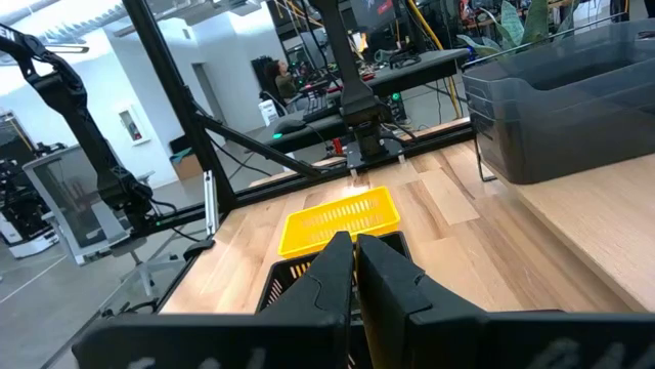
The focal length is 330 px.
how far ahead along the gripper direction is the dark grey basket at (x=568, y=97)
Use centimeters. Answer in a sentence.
The remaining forward travel before the fingers are even with the dark grey basket at (x=568, y=97) is 26.0 centimeters.
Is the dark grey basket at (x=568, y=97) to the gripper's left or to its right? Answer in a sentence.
In the photo, the dark grey basket at (x=568, y=97) is found to the right of the gripper.
